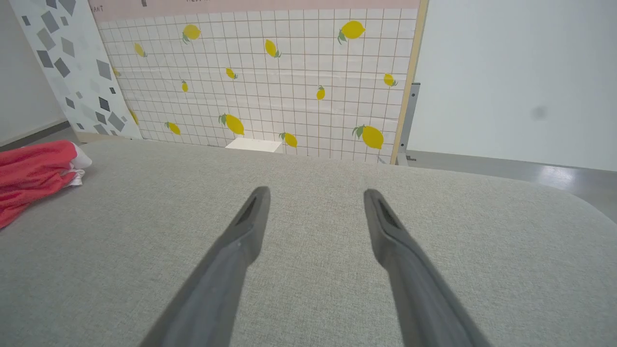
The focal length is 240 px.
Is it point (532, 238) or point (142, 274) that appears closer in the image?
point (142, 274)

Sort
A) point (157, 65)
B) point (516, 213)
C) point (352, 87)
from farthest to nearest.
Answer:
point (157, 65)
point (352, 87)
point (516, 213)

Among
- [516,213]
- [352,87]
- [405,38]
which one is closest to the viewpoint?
[516,213]

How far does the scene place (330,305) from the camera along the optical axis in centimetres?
21.6

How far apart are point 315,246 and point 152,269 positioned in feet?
0.573

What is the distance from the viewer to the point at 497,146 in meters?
0.965

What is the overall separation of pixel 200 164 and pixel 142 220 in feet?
0.485

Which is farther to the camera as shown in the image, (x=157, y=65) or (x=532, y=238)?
(x=157, y=65)

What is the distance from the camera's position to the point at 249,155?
18.32 inches

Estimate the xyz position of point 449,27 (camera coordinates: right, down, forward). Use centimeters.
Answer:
(48.2, -49.7, 80.9)

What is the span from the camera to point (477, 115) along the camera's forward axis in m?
0.927

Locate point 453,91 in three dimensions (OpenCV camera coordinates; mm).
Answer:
(548, -306, 907)

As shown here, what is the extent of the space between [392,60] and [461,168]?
2.003ft

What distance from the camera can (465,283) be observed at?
228 mm

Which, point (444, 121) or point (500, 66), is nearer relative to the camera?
point (500, 66)

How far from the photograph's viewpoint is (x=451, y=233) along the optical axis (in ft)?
0.929

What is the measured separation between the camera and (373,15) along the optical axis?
0.701 metres

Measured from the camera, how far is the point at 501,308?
20.8 centimetres

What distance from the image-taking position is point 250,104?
3.144 ft

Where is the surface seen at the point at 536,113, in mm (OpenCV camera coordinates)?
(844, -218, 867)

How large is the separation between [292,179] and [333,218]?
11.2 centimetres

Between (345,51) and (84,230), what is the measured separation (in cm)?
77.6

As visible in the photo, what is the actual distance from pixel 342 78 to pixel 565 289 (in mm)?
748
